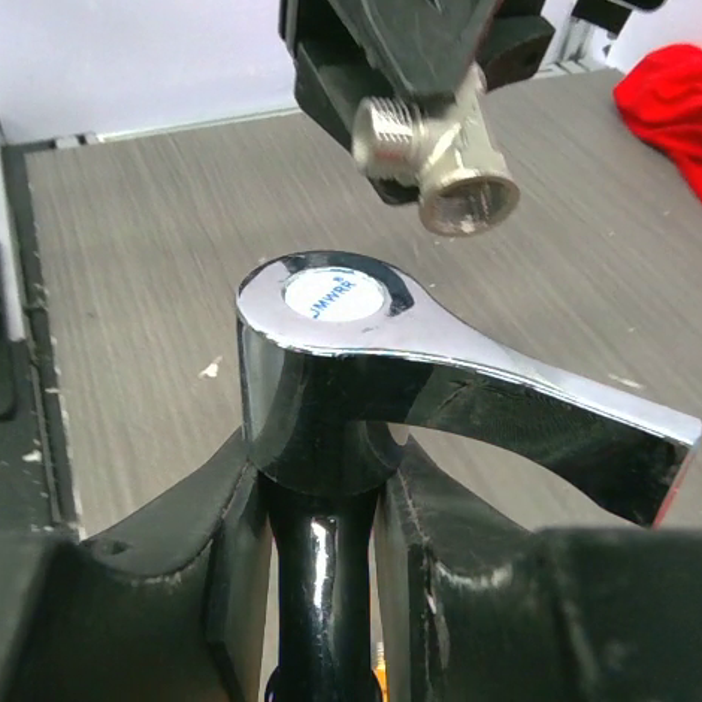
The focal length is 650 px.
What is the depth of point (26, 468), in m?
0.387
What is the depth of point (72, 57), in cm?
65.2
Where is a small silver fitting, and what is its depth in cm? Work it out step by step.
Location: (423, 150)
Endpoints: (415, 108), (455, 235)
Apparent size = sqrt((455 - 415)**2 + (235 - 108)**2) = 133 px
Physical size ~ 3.4 cm
Depth = focal length * physical size / apparent size = 650 * 3.4 / 133 = 16.6 cm
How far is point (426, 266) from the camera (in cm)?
53.0
